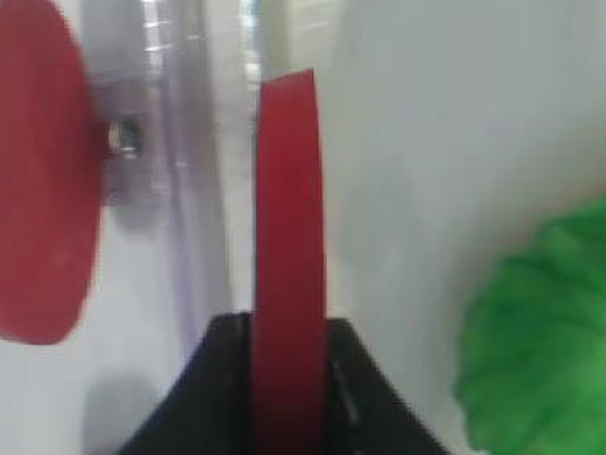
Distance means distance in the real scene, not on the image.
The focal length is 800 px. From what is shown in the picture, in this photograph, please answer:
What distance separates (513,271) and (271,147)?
12.8 cm

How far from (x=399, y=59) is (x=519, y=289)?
2.70 inches

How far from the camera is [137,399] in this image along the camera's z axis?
0.257 metres

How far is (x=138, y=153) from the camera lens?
0.226 m

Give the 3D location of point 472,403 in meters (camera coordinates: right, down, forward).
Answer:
(0.046, 0.048, 0.229)

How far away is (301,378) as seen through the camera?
0.095m

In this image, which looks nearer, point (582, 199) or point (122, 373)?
point (582, 199)

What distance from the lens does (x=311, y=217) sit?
0.098 metres

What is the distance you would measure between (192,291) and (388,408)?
15.6 centimetres

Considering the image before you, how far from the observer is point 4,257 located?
0.161 meters

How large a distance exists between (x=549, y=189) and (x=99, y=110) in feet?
0.418

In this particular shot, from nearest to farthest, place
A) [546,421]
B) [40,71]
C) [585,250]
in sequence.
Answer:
[40,71]
[585,250]
[546,421]

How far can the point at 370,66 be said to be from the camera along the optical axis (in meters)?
0.217

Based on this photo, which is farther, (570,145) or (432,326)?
(432,326)

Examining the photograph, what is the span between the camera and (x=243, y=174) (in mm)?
228

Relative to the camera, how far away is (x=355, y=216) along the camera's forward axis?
23.3 cm

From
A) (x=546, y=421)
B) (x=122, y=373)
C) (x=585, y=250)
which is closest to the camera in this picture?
(x=585, y=250)

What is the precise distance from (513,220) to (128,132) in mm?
111

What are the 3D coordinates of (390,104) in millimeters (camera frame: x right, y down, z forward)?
(24, -34, 220)

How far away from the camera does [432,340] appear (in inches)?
9.73

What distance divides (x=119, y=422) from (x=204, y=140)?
9.8cm

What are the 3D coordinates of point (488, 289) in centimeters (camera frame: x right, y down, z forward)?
(4.9, 1.6, 21.6)

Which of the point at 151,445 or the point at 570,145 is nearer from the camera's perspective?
the point at 151,445
